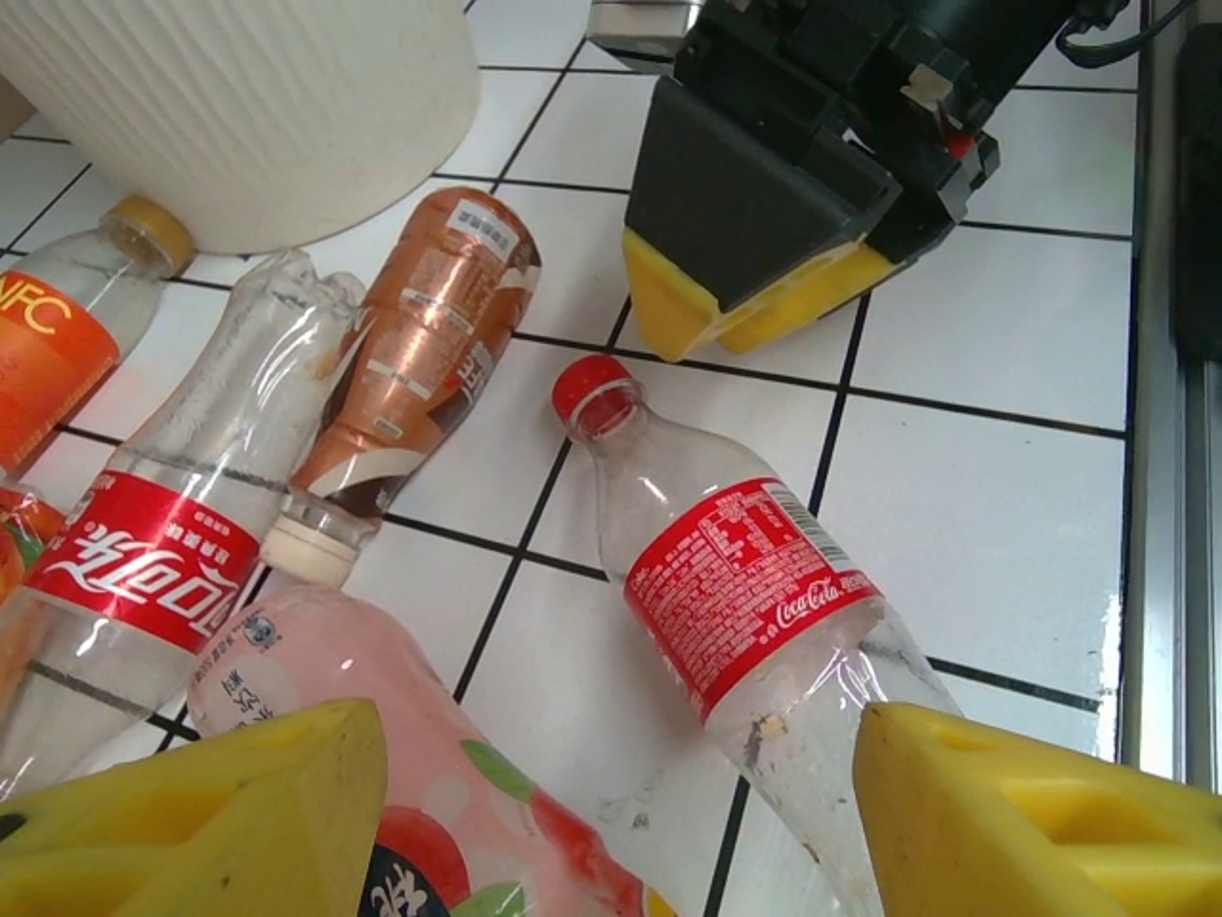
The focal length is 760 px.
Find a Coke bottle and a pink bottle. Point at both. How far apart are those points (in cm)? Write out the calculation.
Coke bottle: pixel (778, 639), depth ≈ 19.0 cm
Pink bottle: pixel (472, 841), depth ≈ 17.9 cm
Offset in the image plane ≈ 8.8 cm
Depth offset = 19.0 - 17.9 = 1.1 cm
Straight-line distance = √(offset in the image plane² + depth offset²) = √(8.8² + 1.1²) = 8.9 cm
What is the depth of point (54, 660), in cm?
23.7
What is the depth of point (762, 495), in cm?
21.5
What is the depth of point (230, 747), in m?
0.077
